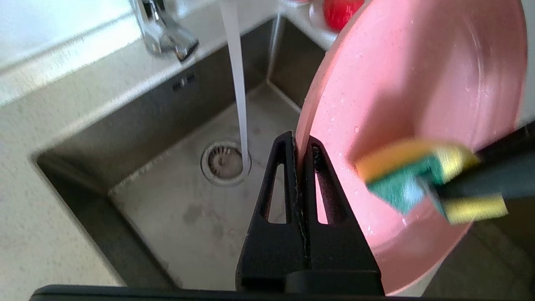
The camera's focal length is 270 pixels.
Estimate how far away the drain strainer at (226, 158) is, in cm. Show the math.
Physical size ≈ 10.9 cm
Endpoints: (226, 141), (226, 186)
Size in the image = 186 - 141 = 45 px
Distance from the camera = focal length * physical size / size in the image = 270 * 10.9 / 45 = 65.4 cm
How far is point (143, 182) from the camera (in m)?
0.600
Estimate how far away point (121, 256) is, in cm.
40.3
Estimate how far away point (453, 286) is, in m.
1.276
